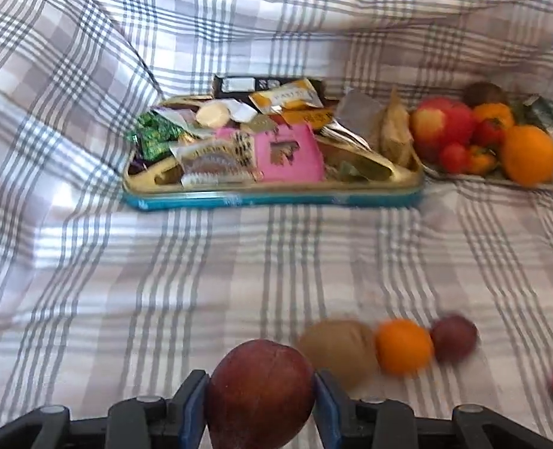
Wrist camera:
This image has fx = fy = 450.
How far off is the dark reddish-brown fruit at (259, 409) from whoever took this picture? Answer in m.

I'd say 0.122m.

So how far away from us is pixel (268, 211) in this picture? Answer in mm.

That's 409mm.

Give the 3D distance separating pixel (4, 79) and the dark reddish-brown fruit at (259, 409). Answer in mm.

~394mm

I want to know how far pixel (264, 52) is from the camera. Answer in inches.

Around 21.7in.

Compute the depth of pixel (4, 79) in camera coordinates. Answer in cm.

Looks like 35.3cm.

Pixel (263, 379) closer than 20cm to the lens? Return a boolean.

True

